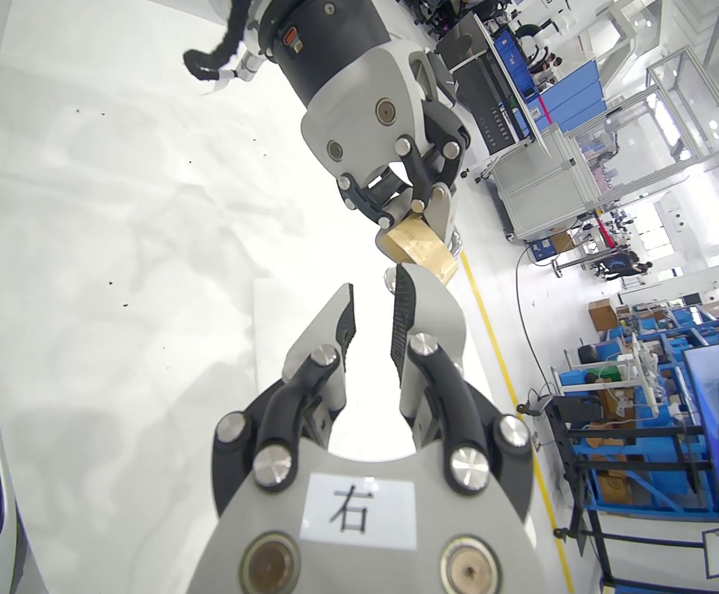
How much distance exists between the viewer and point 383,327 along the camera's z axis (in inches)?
14.94

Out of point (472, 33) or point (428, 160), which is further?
point (472, 33)

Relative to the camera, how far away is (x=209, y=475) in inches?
8.34

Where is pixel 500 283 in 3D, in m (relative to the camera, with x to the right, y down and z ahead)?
(1.274, 0.003, 2.455)

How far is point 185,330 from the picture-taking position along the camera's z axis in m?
0.235

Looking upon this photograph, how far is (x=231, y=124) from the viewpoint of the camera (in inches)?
12.80

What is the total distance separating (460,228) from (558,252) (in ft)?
6.116

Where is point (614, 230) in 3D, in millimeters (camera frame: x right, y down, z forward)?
(4741, -984, 4782)

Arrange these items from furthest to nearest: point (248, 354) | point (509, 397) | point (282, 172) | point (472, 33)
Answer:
point (472, 33) > point (509, 397) > point (282, 172) > point (248, 354)

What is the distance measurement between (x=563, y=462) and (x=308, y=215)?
2693mm

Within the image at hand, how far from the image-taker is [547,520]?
5.757 feet

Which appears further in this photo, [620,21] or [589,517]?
[620,21]

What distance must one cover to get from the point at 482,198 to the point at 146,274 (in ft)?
10.377

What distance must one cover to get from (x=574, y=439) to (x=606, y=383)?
59.0cm

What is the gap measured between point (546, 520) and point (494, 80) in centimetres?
376.9

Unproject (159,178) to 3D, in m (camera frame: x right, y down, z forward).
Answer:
(-0.207, -0.106, 0.256)

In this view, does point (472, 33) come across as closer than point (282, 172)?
No

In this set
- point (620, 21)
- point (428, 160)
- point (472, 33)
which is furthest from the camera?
point (620, 21)

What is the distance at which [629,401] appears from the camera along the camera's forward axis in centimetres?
221.3

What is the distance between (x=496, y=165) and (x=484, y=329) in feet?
6.754

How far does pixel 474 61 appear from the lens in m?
2.614

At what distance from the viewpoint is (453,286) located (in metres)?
1.932

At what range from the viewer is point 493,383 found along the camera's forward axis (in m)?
1.847
